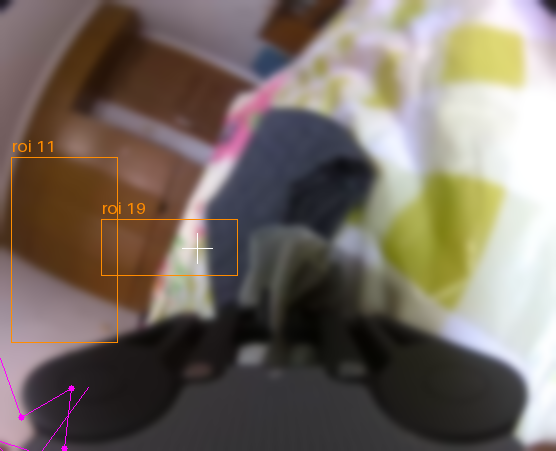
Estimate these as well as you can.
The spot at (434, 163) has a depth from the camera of 13 centimeters.
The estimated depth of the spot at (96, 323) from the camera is 185 centimeters.
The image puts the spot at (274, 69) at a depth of 225 centimeters.
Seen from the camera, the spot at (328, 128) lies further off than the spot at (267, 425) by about 21 centimeters.
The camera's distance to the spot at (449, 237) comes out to 11 centimeters.
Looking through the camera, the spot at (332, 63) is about 34 centimeters away.
